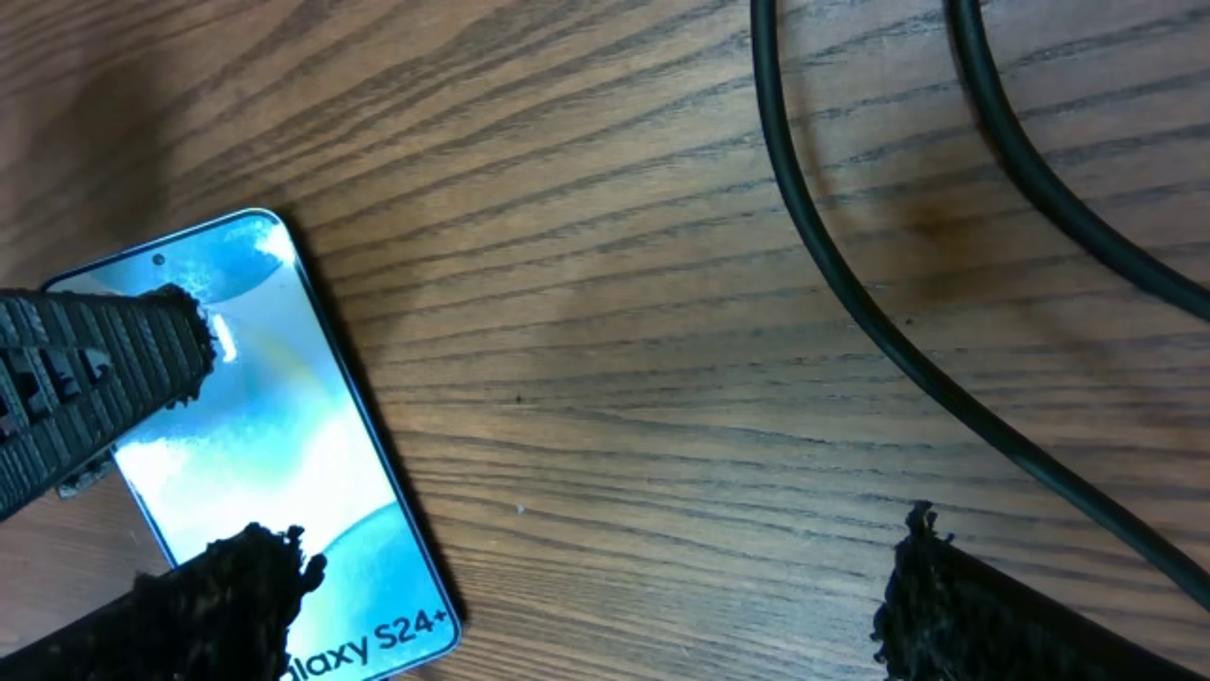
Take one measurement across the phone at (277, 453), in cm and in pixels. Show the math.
Physical size ≈ 7.7 cm
Edges: (143, 511), (369, 414)
Size in pixels = √((369 - 143)² + (511 - 414)²) = 246 px
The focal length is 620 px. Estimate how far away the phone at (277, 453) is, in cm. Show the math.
Depth = focal length · physical size / size in pixels = 620 · 7.7 / 246 = 19.4 cm
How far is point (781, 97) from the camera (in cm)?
11.8
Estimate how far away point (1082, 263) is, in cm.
11.6
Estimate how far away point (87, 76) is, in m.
0.208
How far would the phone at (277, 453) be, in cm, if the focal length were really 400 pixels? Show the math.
Depth = focal length · physical size / size in pixels = 400 · 7.7 / 246 = 12.5 cm
